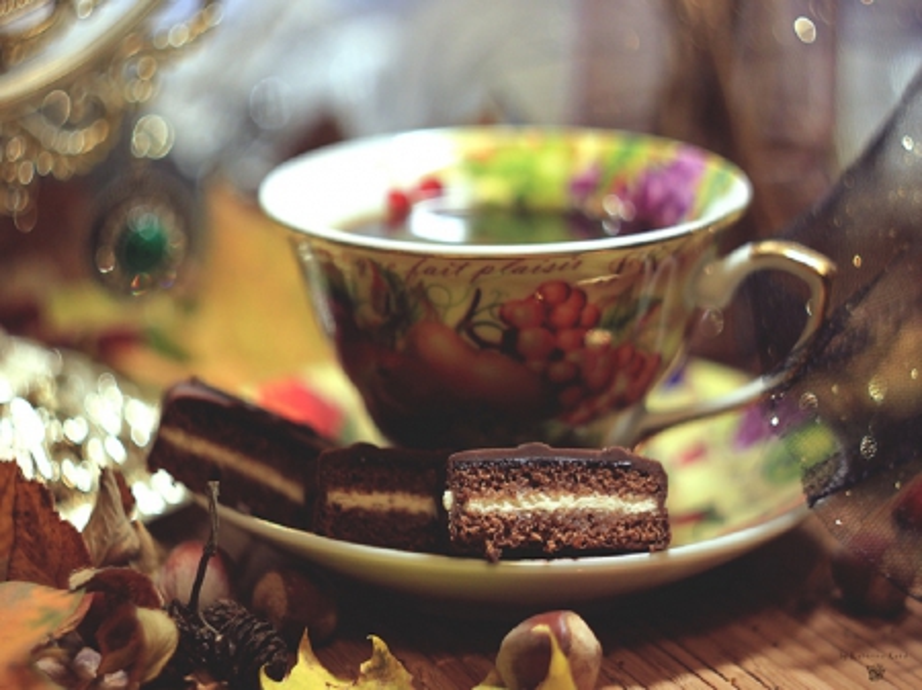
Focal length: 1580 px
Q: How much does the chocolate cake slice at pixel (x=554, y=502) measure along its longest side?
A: I'd put the chocolate cake slice at pixel (x=554, y=502) at 4.1 cm.
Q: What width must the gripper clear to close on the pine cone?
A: Around 1.7 cm across.
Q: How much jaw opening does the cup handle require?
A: About 2.8 cm.
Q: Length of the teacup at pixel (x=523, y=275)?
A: It's 11.2 cm long.
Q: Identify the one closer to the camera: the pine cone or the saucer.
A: That would be the pine cone.
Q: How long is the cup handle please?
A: 5.5 cm.
